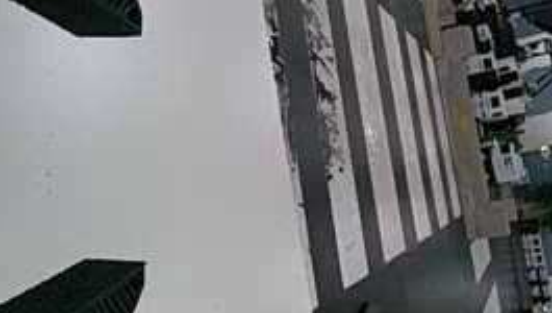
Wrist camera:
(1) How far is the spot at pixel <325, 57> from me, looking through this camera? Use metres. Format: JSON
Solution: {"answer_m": 2.877}
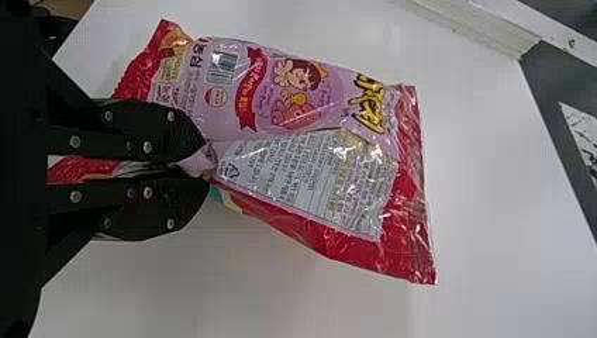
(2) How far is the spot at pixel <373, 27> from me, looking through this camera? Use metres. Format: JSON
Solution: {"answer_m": 0.425}
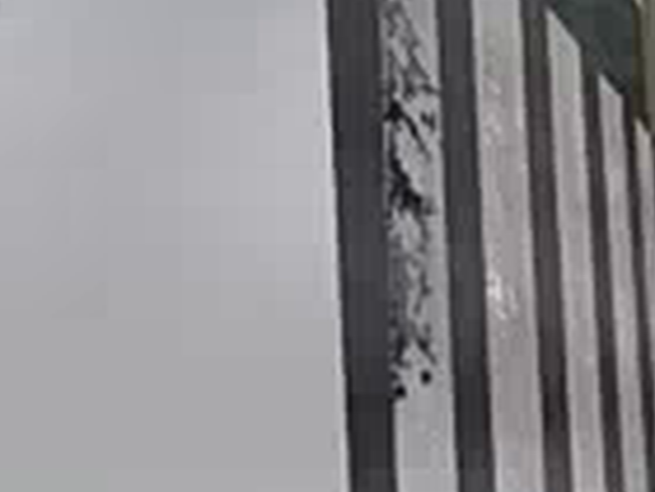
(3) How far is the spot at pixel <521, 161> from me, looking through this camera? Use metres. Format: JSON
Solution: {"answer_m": 3.688}
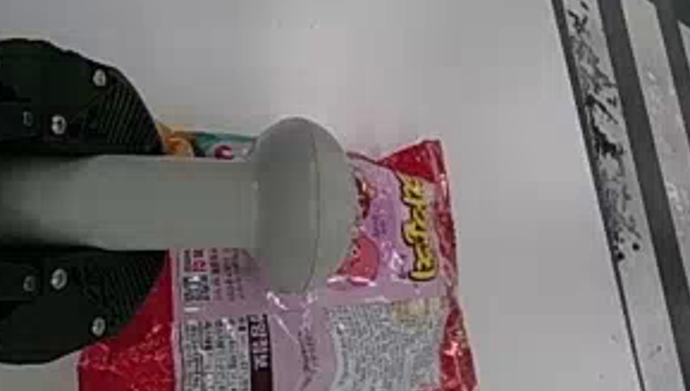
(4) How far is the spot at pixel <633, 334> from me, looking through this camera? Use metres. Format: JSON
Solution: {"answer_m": 2.208}
